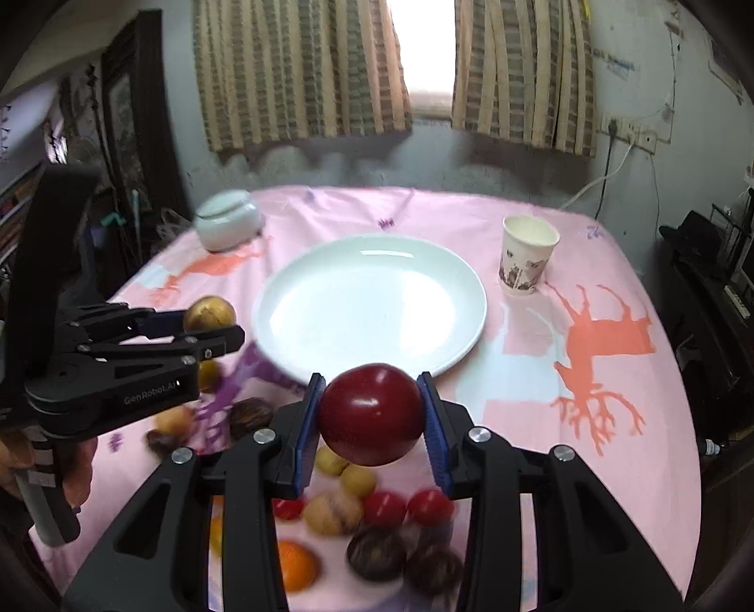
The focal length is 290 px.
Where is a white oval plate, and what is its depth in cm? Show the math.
Position in the image: (401, 302)
Edges: (252, 314), (486, 300)
Size in the image = √((486 - 252)² + (314 - 300)²) = 234 px
Real size ≈ 25.3 cm
Distance = focal length · real size / size in the image = 290 · 25.3 / 234 = 31.4 cm
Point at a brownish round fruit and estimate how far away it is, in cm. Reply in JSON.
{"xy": [208, 313], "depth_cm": 16.3}
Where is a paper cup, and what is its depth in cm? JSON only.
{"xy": [524, 273], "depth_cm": 30.6}
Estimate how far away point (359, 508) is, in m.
0.159
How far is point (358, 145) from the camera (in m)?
0.973
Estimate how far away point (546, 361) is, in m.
0.251
